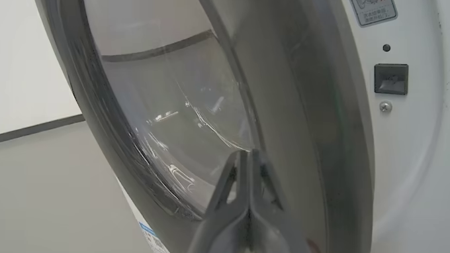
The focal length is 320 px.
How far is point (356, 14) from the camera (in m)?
0.212
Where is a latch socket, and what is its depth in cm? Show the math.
Position in the image: (391, 77)
Endpoints: (374, 79), (407, 79)
Size in pixels = 407 − 374 = 33 px
True size ≈ 2.1 cm
Distance = focal length × true size / size in pixels = 320 × 2.1 / 33 = 20.4 cm
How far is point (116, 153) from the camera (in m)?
0.450
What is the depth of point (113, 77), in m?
0.420
